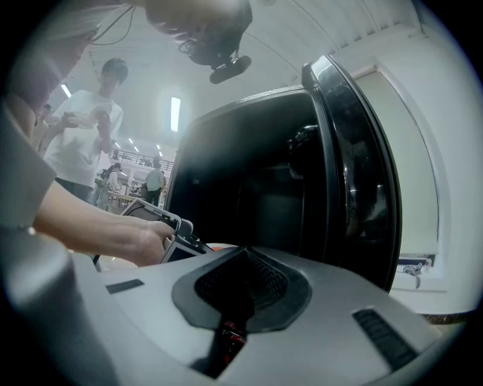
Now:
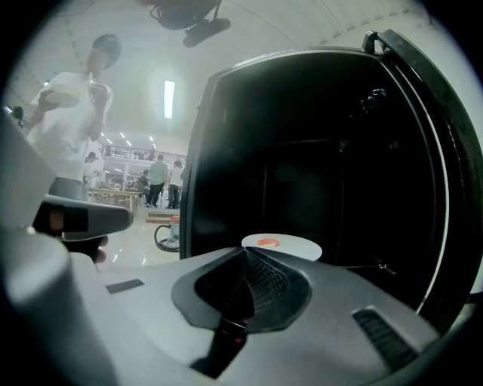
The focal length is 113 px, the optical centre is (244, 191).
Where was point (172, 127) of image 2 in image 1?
[178, 138]
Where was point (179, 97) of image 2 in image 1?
[185, 112]
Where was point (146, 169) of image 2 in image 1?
[151, 176]
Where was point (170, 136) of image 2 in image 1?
[176, 147]
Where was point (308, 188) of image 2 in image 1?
[273, 207]
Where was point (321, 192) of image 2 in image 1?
[284, 212]
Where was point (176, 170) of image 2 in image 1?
hidden
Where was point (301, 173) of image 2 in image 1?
[268, 195]
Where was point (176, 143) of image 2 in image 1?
hidden
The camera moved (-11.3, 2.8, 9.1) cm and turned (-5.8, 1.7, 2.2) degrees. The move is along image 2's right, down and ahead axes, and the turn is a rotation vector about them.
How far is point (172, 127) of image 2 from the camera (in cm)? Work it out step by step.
In image 1: (178, 138)
Lens distortion: too large to triangulate
Depth by eye ≈ 293.3 cm
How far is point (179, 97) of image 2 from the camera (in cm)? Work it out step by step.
In image 1: (185, 112)
Lens distortion: too large to triangulate
Depth by eye ≈ 190.1 cm
